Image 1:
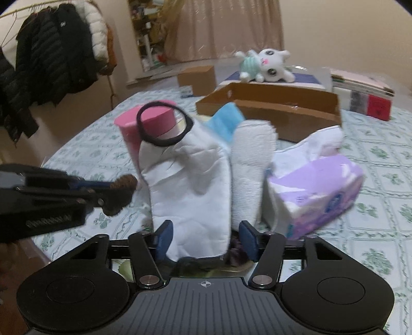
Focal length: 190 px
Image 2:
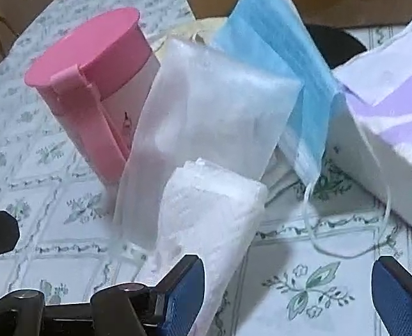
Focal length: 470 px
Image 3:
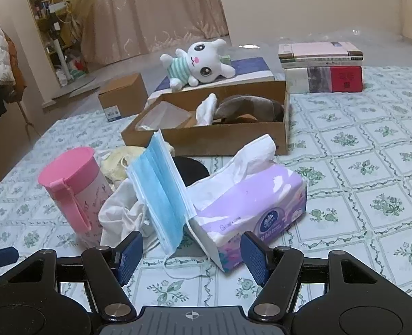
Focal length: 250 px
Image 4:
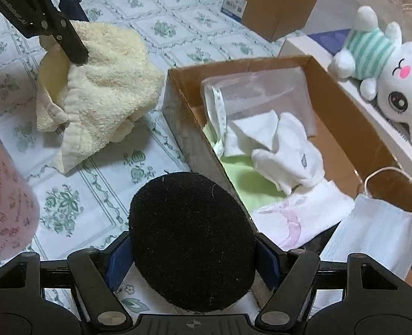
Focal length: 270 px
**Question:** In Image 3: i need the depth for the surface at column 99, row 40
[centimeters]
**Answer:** About 206.0 centimeters

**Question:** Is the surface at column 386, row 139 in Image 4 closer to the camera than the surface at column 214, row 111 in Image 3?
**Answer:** Yes

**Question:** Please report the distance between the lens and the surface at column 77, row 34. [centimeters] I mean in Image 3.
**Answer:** About 196.6 centimeters

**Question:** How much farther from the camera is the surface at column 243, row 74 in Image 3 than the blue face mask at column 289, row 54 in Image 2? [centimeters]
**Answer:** 38.4 centimeters

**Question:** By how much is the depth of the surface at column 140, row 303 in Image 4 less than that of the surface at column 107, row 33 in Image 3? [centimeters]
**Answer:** 182.3 centimeters

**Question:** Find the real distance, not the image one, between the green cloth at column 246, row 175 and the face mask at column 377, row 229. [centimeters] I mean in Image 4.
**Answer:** About 14.4 centimeters

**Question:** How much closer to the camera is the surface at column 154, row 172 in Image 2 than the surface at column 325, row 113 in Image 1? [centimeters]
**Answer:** 16.2 centimeters

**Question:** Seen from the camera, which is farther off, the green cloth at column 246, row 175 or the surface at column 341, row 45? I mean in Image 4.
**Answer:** The surface at column 341, row 45

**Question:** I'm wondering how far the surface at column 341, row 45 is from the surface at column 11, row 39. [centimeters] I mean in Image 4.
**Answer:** About 55.0 centimeters

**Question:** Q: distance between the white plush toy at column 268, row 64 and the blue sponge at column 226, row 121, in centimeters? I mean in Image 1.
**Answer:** About 37.9 centimeters

